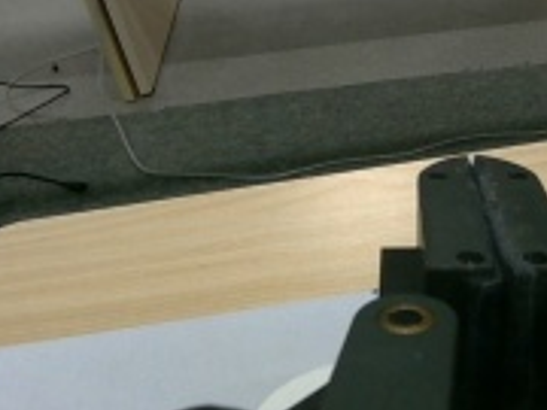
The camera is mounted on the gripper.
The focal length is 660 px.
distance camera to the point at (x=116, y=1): 151.9 centimeters.
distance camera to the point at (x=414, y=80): 152.3 centimeters.
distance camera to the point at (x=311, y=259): 31.0 centimeters.
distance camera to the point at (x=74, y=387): 26.1 centimeters.
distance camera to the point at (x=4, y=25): 206.8 centimeters.
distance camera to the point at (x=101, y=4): 149.0 centimeters.
